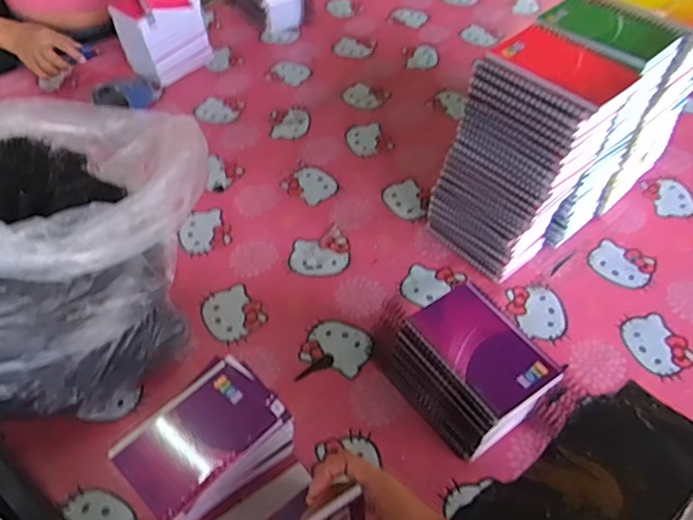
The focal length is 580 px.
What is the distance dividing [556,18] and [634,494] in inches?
21.02

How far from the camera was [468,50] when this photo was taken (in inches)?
46.11

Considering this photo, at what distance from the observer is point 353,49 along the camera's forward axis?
1.16m

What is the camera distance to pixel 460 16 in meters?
1.29

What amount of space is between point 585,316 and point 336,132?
501 millimetres

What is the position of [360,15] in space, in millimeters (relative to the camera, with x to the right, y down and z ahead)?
(30, -539, 1269)

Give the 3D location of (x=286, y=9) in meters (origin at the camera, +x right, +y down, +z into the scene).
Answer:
(-0.124, -0.515, 1.175)

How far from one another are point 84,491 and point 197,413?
0.589 ft

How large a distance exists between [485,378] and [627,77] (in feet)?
1.15

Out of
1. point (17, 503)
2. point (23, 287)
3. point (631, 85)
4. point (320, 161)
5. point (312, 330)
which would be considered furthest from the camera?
point (320, 161)

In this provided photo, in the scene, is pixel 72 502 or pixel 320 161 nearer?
pixel 72 502

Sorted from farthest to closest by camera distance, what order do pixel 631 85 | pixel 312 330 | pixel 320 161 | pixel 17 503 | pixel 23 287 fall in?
1. pixel 320 161
2. pixel 312 330
3. pixel 631 85
4. pixel 23 287
5. pixel 17 503

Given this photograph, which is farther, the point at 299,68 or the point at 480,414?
the point at 299,68

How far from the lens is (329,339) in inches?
28.28

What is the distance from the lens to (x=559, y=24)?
685 mm

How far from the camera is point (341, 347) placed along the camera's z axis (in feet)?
2.34

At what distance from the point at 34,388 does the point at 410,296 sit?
17.98 inches

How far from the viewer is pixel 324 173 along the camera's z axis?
921 mm

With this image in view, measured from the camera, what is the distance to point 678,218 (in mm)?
911

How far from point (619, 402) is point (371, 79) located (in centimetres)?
71.9

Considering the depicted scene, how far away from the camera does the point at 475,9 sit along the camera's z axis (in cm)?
131.9

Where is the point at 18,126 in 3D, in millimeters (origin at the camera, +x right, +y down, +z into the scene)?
(-402, -164, 690)

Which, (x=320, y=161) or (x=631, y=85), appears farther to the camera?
(x=320, y=161)
